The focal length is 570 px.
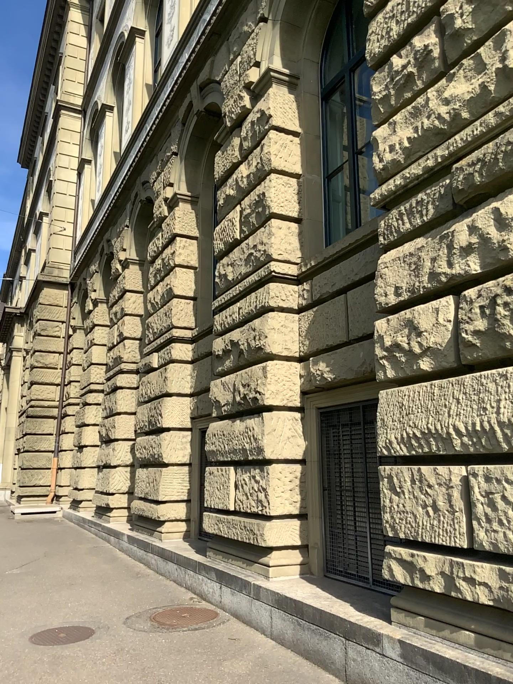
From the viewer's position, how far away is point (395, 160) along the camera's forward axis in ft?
13.6

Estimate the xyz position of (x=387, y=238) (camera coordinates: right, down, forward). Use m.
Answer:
(0.99, -0.72, 4.27)

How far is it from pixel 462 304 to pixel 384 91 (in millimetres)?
1938

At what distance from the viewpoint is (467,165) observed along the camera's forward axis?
139 inches

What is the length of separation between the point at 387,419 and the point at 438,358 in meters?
0.60

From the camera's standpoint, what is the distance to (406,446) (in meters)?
3.65

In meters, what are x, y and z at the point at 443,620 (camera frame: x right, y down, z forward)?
(1.09, 1.65, 3.29)

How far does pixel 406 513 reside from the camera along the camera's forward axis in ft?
11.8

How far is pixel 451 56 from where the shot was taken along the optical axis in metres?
3.76

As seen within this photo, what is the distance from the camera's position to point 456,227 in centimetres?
350

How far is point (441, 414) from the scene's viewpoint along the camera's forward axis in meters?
3.41

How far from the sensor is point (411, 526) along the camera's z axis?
3561 millimetres

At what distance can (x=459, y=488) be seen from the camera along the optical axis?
321cm

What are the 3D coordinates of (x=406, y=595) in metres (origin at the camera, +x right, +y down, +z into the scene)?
(0.93, 1.62, 3.53)
